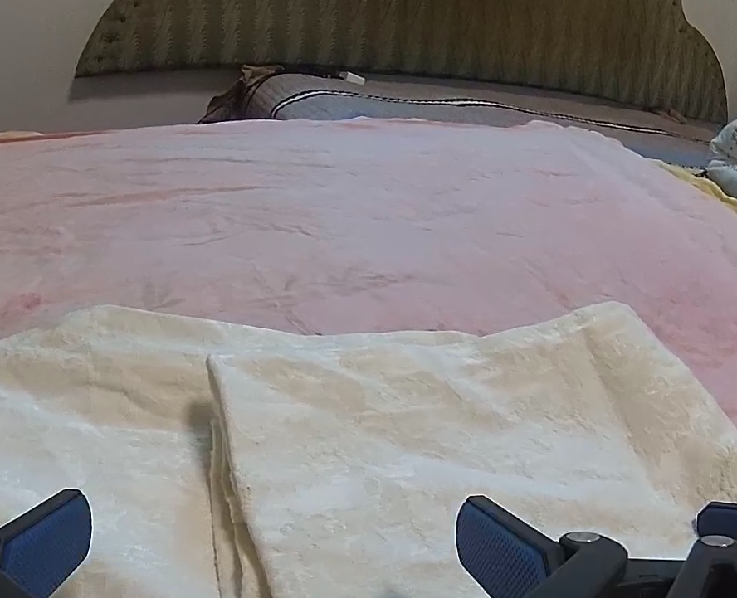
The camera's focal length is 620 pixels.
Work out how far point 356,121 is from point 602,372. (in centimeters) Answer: Roughly 54.0 centimeters in a straight line.
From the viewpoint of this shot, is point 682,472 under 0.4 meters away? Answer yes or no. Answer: Yes
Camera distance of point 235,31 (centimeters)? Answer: Point 235,31 sits about 125.4 centimeters away.
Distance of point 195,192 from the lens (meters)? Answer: The depth is 0.466 meters.
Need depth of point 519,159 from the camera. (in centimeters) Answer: Roughly 66.8 centimeters from the viewpoint.
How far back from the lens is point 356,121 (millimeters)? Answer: I'd estimate 723 millimeters.
